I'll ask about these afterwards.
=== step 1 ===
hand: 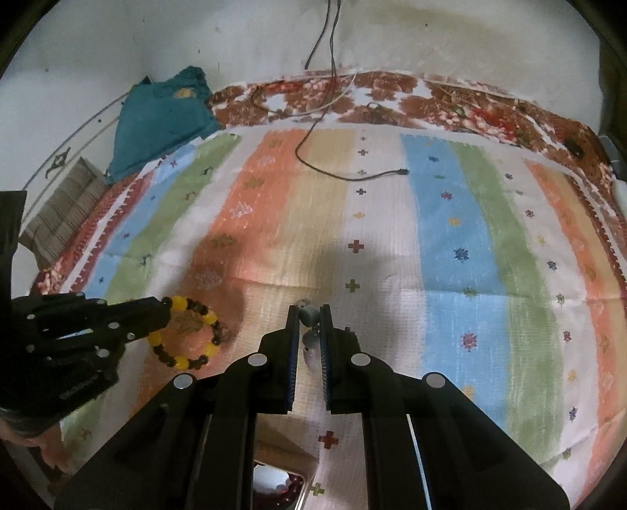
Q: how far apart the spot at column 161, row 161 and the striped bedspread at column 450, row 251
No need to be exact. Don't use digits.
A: twenty-eight inches
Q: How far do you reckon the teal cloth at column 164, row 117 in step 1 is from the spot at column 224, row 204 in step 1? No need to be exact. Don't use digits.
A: twenty inches
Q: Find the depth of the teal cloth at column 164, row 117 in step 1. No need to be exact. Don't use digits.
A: twenty-three inches
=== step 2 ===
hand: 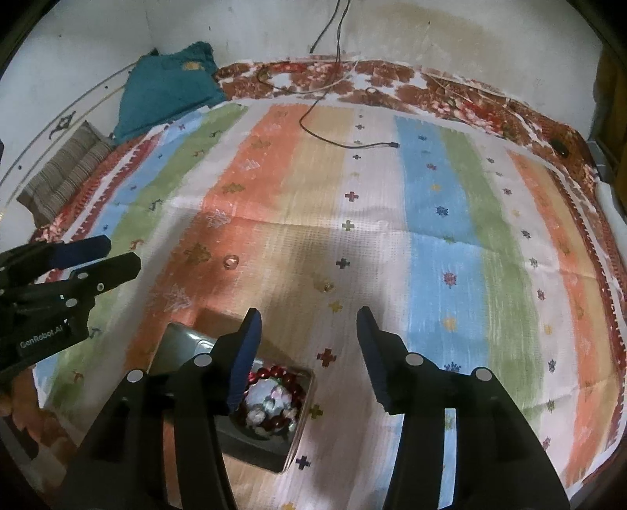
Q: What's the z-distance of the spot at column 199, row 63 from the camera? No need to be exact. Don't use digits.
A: twenty-six inches
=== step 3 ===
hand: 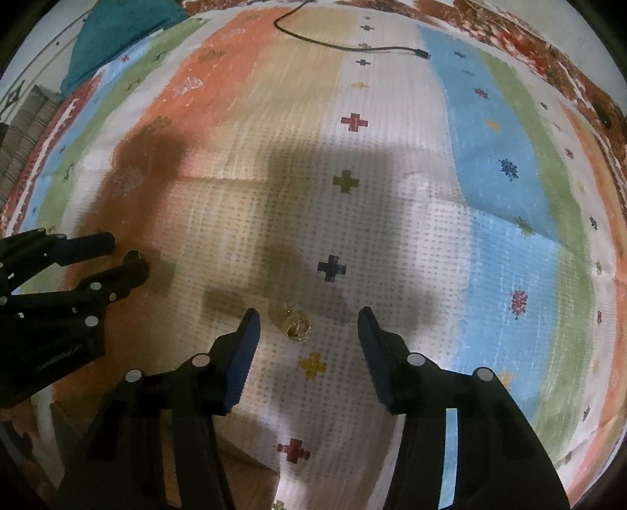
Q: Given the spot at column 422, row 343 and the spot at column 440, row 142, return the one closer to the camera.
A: the spot at column 422, row 343
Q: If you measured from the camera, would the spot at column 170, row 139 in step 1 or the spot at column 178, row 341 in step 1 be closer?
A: the spot at column 178, row 341 in step 1
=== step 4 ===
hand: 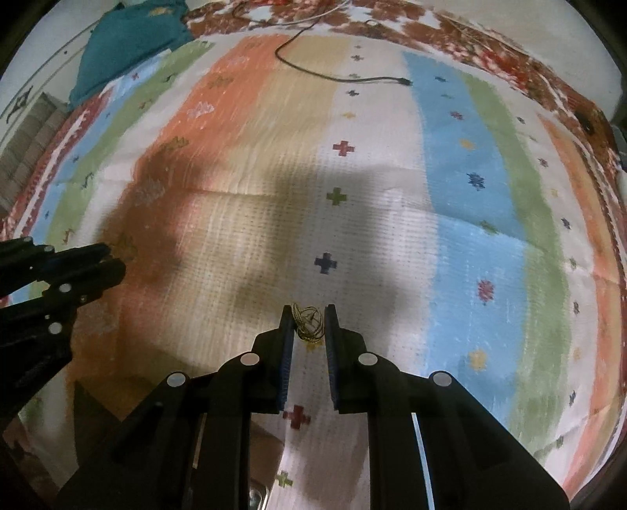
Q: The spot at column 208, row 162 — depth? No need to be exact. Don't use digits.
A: eight inches
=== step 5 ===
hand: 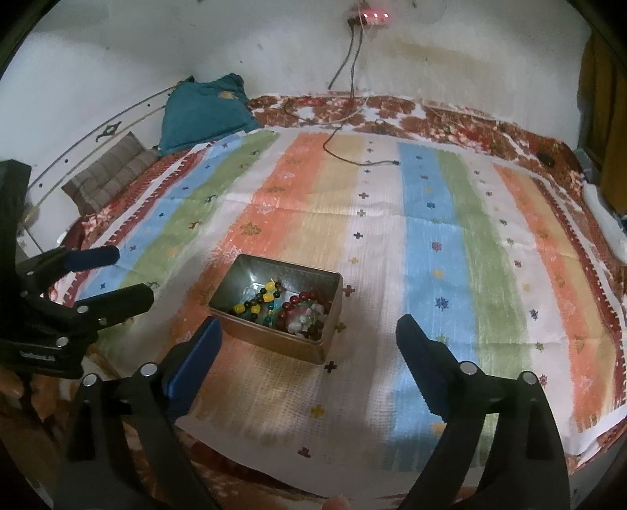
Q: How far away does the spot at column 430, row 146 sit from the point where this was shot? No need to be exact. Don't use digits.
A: twenty-five inches
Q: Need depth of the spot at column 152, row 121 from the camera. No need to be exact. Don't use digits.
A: thirty-two inches
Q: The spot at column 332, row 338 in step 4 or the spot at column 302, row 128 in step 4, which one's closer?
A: the spot at column 332, row 338 in step 4
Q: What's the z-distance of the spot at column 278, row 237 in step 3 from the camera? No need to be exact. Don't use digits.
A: six inches
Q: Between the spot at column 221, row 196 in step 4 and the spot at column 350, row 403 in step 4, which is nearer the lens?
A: the spot at column 350, row 403 in step 4
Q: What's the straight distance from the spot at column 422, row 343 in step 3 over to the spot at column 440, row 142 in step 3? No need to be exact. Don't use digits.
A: six inches
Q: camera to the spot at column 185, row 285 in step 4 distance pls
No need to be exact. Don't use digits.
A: seven inches
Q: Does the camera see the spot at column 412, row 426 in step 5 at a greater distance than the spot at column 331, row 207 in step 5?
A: no
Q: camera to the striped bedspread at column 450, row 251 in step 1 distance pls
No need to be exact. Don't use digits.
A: eleven inches
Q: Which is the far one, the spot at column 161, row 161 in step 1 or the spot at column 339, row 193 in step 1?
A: the spot at column 161, row 161 in step 1
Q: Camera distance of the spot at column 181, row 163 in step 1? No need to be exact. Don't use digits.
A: twenty inches
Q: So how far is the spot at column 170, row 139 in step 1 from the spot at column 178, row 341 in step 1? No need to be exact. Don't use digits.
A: twenty-four inches
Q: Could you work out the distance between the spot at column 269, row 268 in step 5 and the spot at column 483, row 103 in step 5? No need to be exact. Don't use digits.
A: forty-four inches
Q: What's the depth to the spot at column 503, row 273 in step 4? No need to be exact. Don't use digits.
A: seven inches
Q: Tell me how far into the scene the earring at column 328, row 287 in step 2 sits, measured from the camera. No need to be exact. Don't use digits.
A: eleven inches
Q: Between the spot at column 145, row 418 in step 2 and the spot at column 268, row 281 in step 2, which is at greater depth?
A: the spot at column 268, row 281 in step 2
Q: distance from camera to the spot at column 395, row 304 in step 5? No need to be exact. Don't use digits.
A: twelve inches
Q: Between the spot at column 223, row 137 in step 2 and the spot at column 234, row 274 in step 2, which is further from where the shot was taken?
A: the spot at column 223, row 137 in step 2
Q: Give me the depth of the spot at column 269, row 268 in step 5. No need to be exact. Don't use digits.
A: twelve inches
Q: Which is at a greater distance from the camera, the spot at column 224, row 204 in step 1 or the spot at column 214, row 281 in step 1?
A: the spot at column 224, row 204 in step 1
